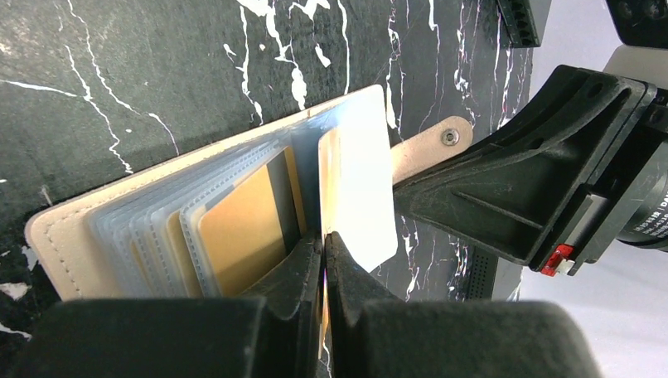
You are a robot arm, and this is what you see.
From where this photo was taken, how far away is pixel column 239, row 375?
a: 3.3 in
b: 0.7 in
c: 1.2 in
d: 2.0 in

c

Going by depth from the camera, is pixel column 154, row 26 the nearer one relative to pixel column 571, row 60?
a: Yes
b: No

a

How far do you reckon pixel column 571, row 60 is from pixel column 12, row 339?
a: 3.0 in
b: 5.9 in
c: 22.2 in
d: 11.4 in

c

